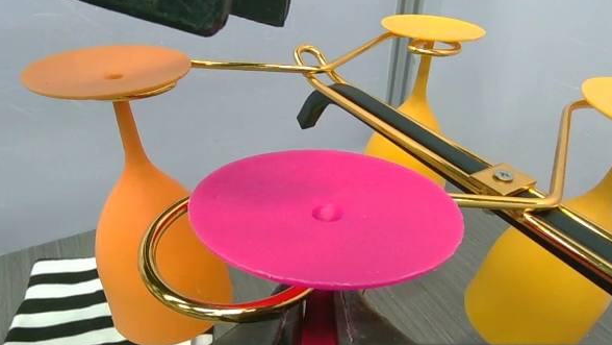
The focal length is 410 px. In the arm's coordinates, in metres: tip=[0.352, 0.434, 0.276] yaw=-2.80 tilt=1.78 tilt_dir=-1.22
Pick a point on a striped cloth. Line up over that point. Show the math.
Striped cloth: at (64, 313)
Spot straight below the gripper: (317, 283)
Error right in the image ~ -0.267 m
Error up in the image ~ 0.184 m (measured parallel to the ground, though from here the point appears below the landing spot)
Image right, in the arm's axes = (cos(yaw), sin(yaw)) = (cos(-2.80), sin(-2.80)) = (-0.942, -0.335)
Image up, in the arm's axes = (-sin(yaw), cos(yaw)) = (0.335, -0.942)
Move = error right * image right + error up * image up = -0.267 * (-0.942, -0.335) + 0.184 * (0.335, -0.942) = (0.313, -0.084) m
Target = tip + move = (0.352, 0.434) + (0.313, -0.084) = (0.665, 0.350) m
Distance to move = sqrt(0.313**2 + (-0.084)**2) = 0.324 m
Lined up already (within 0.02 m)? 0.324 >= 0.02, so no
